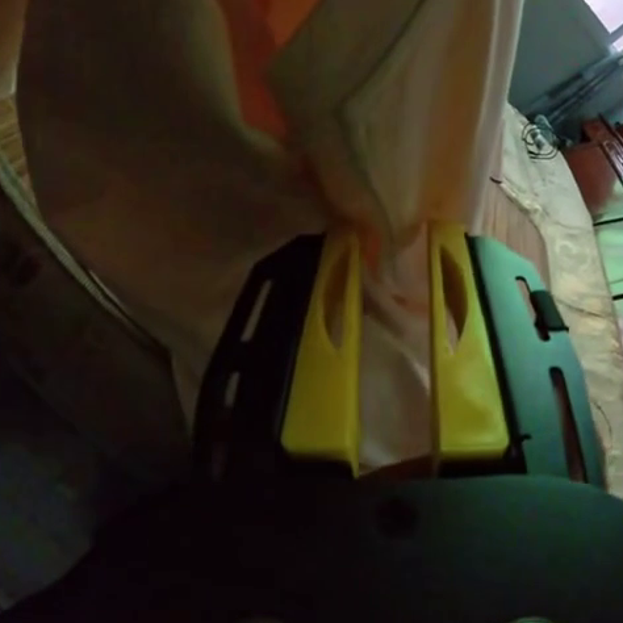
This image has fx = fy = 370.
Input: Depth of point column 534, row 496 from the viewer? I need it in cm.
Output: 4.6
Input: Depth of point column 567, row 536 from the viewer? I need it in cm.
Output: 4.1
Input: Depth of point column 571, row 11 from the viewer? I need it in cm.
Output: 120.6
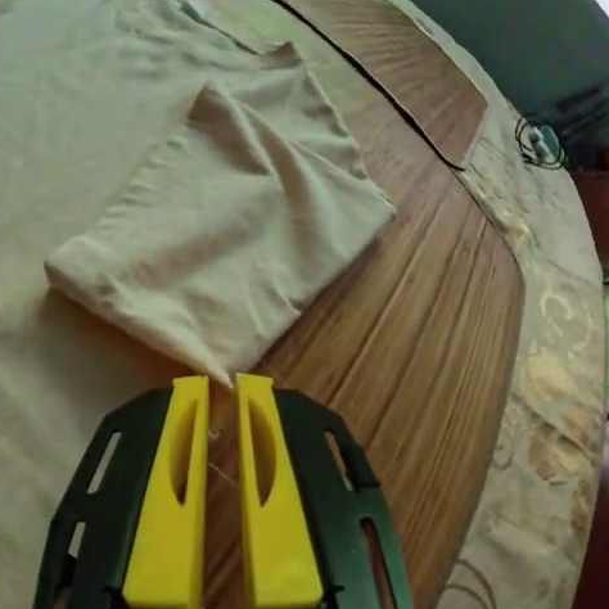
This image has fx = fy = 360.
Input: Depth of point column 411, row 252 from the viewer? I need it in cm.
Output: 31.5
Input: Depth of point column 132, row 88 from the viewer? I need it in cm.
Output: 20.9
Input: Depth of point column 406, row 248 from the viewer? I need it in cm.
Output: 31.2
